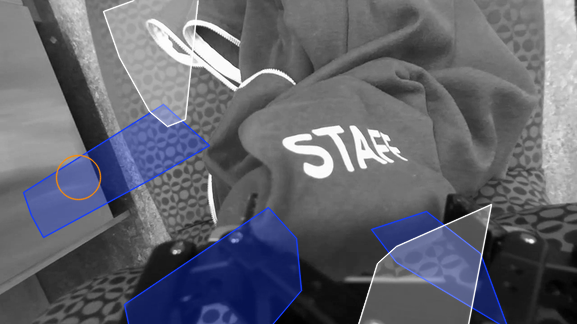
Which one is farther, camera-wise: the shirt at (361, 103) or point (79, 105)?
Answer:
point (79, 105)
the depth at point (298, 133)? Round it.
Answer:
7 inches
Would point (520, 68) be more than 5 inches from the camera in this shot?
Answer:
yes
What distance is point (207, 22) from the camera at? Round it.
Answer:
13 inches
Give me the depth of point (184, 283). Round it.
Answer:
4 inches
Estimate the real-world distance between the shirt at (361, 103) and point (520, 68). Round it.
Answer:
7 inches
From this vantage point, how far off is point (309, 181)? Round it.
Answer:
6 inches
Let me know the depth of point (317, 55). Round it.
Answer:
10 inches
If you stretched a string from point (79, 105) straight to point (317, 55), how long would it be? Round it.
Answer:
39 inches
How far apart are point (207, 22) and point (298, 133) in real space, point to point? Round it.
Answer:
8 inches
